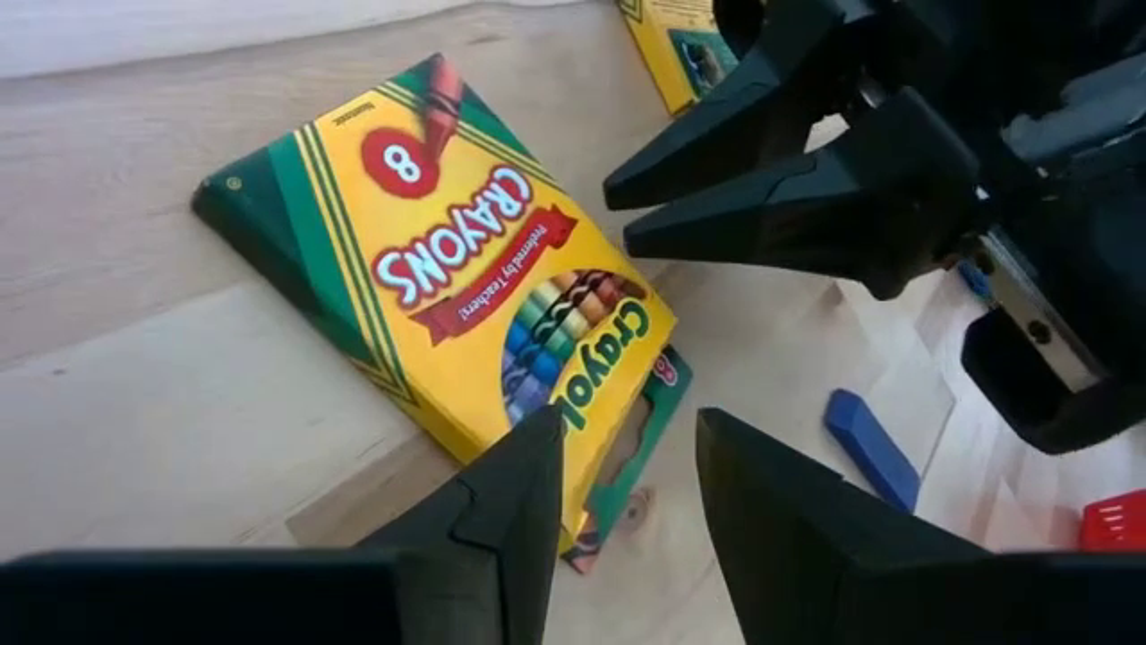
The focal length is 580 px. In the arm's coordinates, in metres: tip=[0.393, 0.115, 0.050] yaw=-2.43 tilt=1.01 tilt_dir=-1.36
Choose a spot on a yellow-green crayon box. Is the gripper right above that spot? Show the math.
Yellow-green crayon box: pixel (400, 215)
Going straight down, the gripper lands at: (524, 469)
Gap right in the image ≈ -0.042 m
Gap up in the image ≈ 0.047 m
Image right, in the arm's axes = (cos(yaw), sin(yaw)) = (cos(-2.43), sin(-2.43)) = (-0.757, -0.653)
Image up, in the arm's axes = (-sin(yaw), cos(yaw)) = (0.653, -0.757)
Move = gap right * image right + gap up * image up = -0.042 * (-0.757, -0.653) + 0.047 * (0.653, -0.757) = (0.062, -0.008) m
New position = tip + move = (0.393, 0.115) + (0.062, -0.008) = (0.455, 0.107) m
Distance to move = sqrt(0.062^2 + (-0.008)^2) = 0.063 m
Lined up (within 0.02 m)? 0.063 >= 0.02, so no
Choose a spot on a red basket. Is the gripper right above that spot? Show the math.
Red basket: pixel (1112, 531)
Going straight down, the gripper lands at: (524, 469)
Gap right in the image ≈ 0.337 m
Gap up in the image ≈ 0.012 m (as if seen from straight overhead; perspective puts the point's pixel below the landing spot)
Image right, in the arm's axes = (cos(yaw), sin(yaw)) = (cos(-2.43), sin(-2.43)) = (-0.757, -0.653)
Image up, in the arm's axes = (-sin(yaw), cos(yaw)) = (0.653, -0.757)
Move = gap right * image right + gap up * image up = 0.337 * (-0.757, -0.653) + 0.012 * (0.653, -0.757) = (-0.247, -0.229) m
New position = tip + move = (0.393, 0.115) + (-0.247, -0.229) = (0.146, -0.114) m
Distance to move = sqrt((-0.247)^2 + (-0.229)^2) = 0.337 m
Lined up (within 0.02 m)? 0.337 >= 0.02, so no
